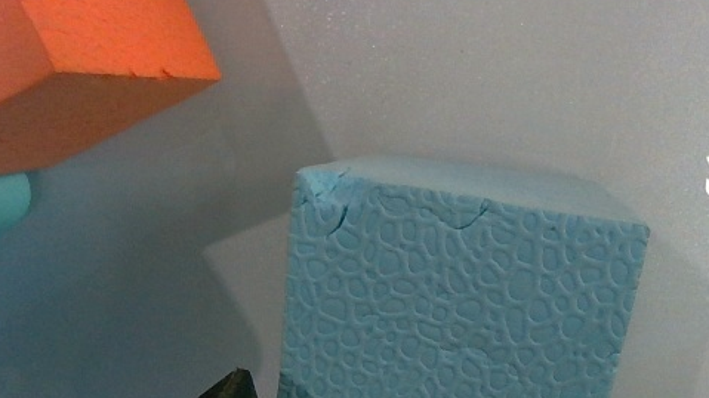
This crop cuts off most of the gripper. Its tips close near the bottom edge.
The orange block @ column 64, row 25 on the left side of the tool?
Yep
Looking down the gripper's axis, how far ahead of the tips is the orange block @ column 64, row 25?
3.7 cm
